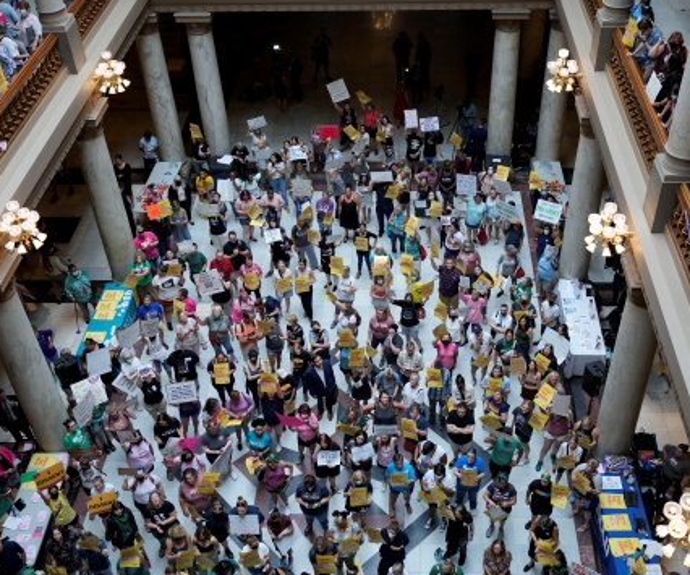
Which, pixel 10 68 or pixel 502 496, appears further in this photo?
pixel 10 68

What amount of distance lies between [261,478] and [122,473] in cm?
191

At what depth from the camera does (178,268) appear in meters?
15.4

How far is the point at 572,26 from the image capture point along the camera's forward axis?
1501 cm

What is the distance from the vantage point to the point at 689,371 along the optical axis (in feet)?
29.4

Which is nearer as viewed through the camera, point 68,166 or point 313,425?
point 313,425

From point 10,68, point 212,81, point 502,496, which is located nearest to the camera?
point 502,496

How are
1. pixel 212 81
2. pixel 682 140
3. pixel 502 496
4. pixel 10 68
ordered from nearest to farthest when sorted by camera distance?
pixel 682 140 → pixel 502 496 → pixel 10 68 → pixel 212 81

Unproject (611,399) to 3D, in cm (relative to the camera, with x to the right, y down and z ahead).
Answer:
(386, 162, 1251)

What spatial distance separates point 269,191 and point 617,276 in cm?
715

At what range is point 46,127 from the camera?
44.2ft

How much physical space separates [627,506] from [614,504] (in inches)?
10.4

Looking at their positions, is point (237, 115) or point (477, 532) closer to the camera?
point (477, 532)

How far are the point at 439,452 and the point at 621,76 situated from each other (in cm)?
627

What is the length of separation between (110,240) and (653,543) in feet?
36.0

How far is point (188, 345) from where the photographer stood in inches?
570

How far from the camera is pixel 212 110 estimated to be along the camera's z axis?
19.4 metres

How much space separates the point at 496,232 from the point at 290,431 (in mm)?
6293

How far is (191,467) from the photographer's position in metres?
12.4

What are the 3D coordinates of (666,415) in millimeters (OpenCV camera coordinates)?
(5167, 2057, 13871)

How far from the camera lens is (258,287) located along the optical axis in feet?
49.4

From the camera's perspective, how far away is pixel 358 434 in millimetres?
12226

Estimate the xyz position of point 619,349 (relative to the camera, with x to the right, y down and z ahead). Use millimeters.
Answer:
(3842, 862, 12092)
